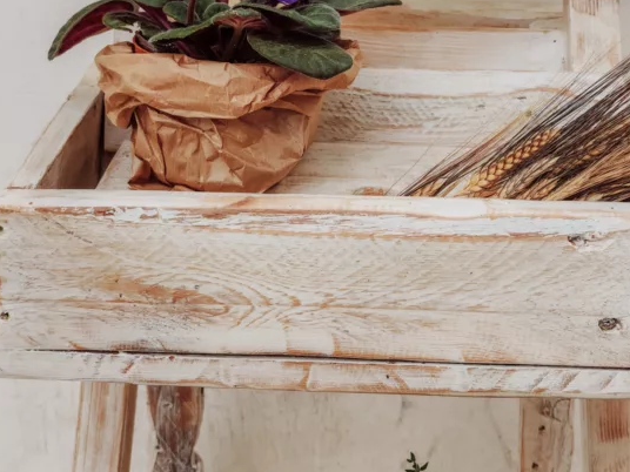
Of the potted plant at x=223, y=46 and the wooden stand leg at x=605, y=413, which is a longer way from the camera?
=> the wooden stand leg
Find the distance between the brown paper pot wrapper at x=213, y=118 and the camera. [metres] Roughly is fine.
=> roughly 0.91 metres
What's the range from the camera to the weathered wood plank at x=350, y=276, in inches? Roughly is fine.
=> roughly 34 inches
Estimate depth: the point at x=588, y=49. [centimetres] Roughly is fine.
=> roughly 107 centimetres
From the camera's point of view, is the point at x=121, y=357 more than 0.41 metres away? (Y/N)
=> Y
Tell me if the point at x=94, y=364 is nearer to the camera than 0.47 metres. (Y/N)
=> N
